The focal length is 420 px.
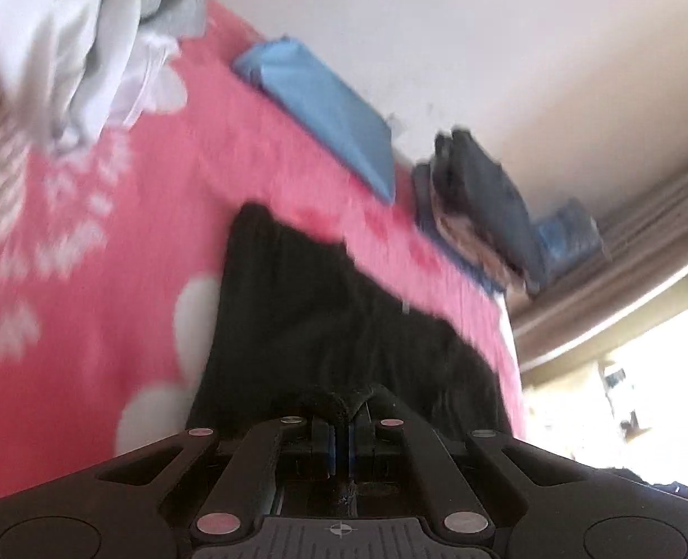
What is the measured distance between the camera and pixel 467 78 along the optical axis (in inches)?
52.09

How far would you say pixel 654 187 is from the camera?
1.492 meters

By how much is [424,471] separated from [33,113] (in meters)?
0.230

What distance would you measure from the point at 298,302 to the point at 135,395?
6.61 inches

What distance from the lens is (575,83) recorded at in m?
1.270

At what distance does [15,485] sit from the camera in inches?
5.37

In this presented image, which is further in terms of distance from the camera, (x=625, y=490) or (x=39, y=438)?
(x=39, y=438)

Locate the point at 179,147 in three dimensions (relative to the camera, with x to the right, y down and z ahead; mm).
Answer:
(-147, -121, 344)

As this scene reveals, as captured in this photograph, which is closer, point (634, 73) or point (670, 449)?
point (634, 73)

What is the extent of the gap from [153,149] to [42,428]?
0.795 ft

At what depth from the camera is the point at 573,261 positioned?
1.531 meters

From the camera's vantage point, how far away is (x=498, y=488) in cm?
7.2

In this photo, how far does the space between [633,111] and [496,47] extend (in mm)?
643

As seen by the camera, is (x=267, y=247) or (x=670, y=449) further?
(x=670, y=449)

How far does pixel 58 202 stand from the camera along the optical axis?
0.228 m

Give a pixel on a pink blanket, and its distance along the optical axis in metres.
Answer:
(90, 300), 0.218 metres

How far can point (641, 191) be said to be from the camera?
1524 mm

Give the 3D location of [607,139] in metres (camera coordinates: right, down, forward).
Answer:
(1.069, -0.588, 1.392)
